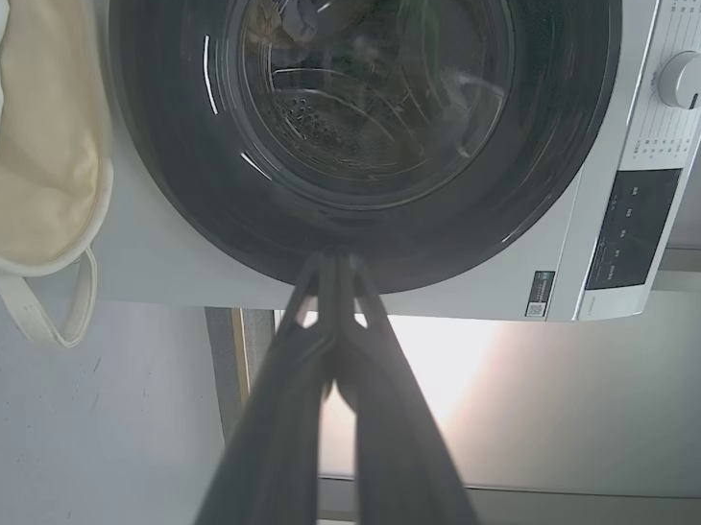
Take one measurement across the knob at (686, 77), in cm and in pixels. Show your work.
Actual span ≈ 5.4 cm
Endpoints: (676, 106), (695, 52)
Span in the image = √((695 − 676)² + (106 − 52)²) = 57 px
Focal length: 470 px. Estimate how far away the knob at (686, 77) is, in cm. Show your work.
Depth = focal length × actual span / span in the image = 470 × 5.4 / 57 = 44.5 cm
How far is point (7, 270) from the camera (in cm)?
36.5
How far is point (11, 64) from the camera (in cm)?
48.3
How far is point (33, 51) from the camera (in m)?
0.48
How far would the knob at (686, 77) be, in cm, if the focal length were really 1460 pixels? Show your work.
Depth = focal length × actual span / span in the image = 1460 × 5.4 / 57 = 138.3 cm
